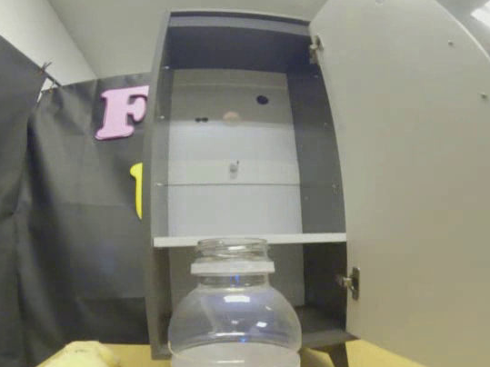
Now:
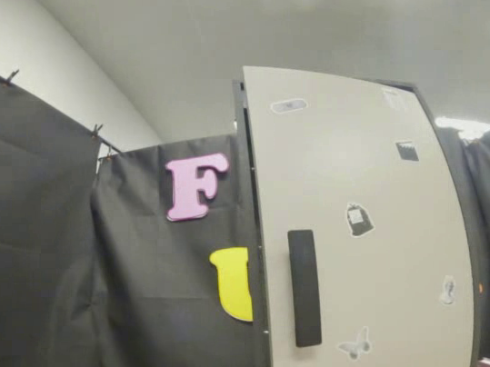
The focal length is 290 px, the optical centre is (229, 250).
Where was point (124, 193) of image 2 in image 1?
[59, 118]
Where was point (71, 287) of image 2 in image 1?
out of view
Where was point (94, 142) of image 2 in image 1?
[40, 76]
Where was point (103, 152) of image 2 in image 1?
[46, 85]
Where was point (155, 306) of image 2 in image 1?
[73, 214]
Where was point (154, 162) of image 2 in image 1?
[91, 92]
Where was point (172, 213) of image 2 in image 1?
[100, 133]
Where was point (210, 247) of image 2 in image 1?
[131, 161]
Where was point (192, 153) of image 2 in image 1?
[127, 85]
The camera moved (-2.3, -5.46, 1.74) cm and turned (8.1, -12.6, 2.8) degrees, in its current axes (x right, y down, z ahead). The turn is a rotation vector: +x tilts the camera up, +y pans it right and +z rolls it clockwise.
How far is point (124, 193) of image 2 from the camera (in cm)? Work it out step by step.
Match in image 1: (59, 118)
Lens distortion: too large to triangulate
Depth ≈ 30.5 cm
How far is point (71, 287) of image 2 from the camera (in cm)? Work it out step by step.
Match in image 1: out of view, so can't triangulate
Depth ≈ 23.5 cm
